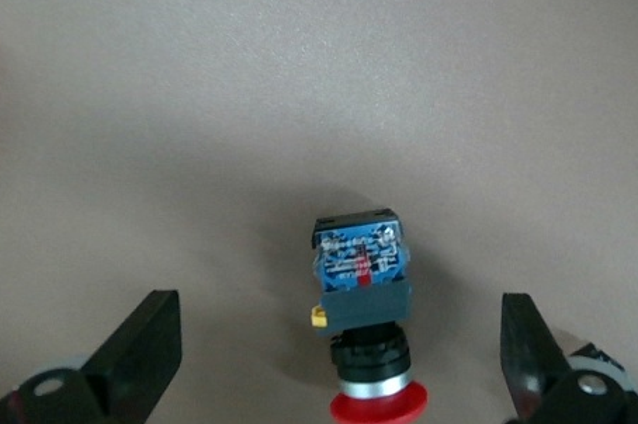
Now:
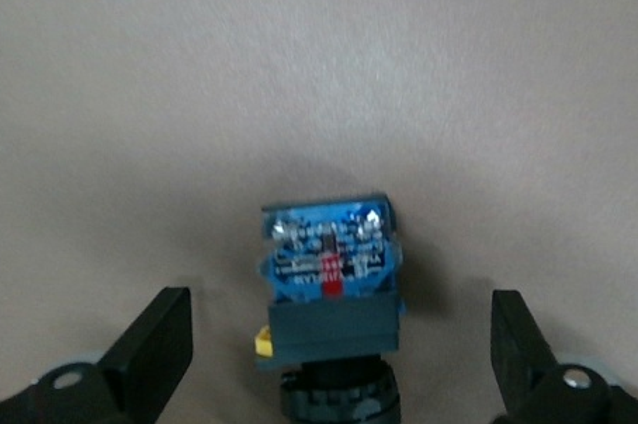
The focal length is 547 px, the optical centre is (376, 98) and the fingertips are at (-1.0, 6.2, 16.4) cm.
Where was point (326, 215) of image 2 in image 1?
[358, 232]
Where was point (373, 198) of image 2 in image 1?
[388, 219]
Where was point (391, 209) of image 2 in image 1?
[400, 224]
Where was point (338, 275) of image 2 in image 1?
[368, 271]
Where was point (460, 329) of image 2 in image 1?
[446, 300]
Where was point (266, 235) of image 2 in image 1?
[317, 245]
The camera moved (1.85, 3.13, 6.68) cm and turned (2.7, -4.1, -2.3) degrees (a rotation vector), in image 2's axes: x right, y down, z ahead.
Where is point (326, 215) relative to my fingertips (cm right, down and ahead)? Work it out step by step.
Same point in image 1: (358, 232)
Lens distortion: small
With the camera's turn undone = (358, 232) rotated by (-2.7, 4.1, 2.3) degrees = (391, 260)
Disparity in x = 391 - 326 = 65 px
Pixels from centre = 391 - 376 = 15 px
Depth = (focal length × move right - pixels from centre × move ahead) / disparity = (547 × 1.85 - 15 × 6.68) / 65 = (1011.95 - 100.2) / 65 = 911.75 / 65 = 14.0 cm
Right of the camera = (x - centre x) × depth / focal length = (326 - 376) × 14.0 / 547 = -1.3 cm
Down from the camera = (y - centre y) × depth / focal length = (215 - 98) × 14.0 / 547 = 3.0 cm
From the fingertips = (right, down, depth) - fingertips = (-1.3, 3.0, 14.0) - (-1.0, 6.2, 16.4) = (-0.3, -3.2, -2.4) cm
Between the fingers? no
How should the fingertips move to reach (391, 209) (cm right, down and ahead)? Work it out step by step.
Same point in image 1: (400, 224)
Lens distortion: small
With the camera's turn undone = (400, 224) rotated by (-2.7, 4.1, 2.3) degrees = (434, 254)
Disparity in y = 254 - 209 = 45 px
Pixels from centre = 254 - 98 = 156 px
Depth = (focal length × move down - pixels from centre × move ahead) / disparity = (547 × 3.13 - 156 × 6.68) / 45 = (1712.11 - 1042.08) / 45 = 670.03 / 45 = 14.9 cm
Right of the camera = (x - centre x) × depth / focal length = (391 - 376) × 14.9 / 547 = 0.4 cm
Down from the camera = (y - centre y) × depth / focal length = (209 - 98) × 14.9 / 547 = 3.0 cm
From the fingertips = (right, down, depth) - fingertips = (0.4, 3.0, 14.9) - (-1.0, 6.2, 16.4) = (1.4, -3.2, -1.5) cm
Between the fingers? no
